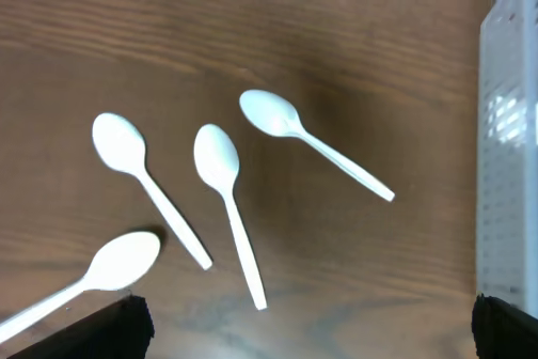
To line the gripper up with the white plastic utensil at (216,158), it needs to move 3 inches to the left.
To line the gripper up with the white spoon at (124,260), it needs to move 6 inches to the left.
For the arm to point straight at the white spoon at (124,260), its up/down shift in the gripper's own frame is 4 inches down.
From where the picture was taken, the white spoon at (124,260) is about 11 inches away.
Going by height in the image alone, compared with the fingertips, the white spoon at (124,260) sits higher.
